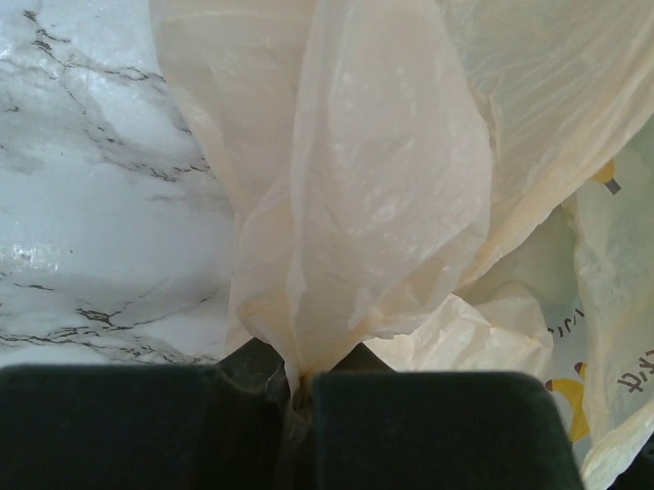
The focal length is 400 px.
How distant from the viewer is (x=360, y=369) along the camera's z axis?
0.255ft

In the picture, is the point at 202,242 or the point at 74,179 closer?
the point at 74,179

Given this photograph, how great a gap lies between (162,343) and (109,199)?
75mm

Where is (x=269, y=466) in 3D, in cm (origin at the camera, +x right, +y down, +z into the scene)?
(-1.0, 3.4, 6.3)

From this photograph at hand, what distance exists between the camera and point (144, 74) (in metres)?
0.167

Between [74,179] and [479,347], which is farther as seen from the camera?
[479,347]

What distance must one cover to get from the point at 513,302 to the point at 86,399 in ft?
0.853

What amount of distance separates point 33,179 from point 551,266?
0.277 metres

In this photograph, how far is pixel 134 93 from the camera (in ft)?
0.550

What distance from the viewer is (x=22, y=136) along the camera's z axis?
0.509 feet

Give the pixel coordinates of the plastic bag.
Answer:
(388,185)

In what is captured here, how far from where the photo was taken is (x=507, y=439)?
0.029 meters

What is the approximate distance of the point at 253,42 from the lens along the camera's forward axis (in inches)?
7.12

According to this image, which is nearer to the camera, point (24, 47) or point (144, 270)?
point (24, 47)

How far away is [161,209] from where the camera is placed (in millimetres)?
184

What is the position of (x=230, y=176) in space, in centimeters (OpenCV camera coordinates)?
(-4.8, -3.6, 19.3)

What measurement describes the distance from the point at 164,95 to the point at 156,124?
0.013m

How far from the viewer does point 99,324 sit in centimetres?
18.4
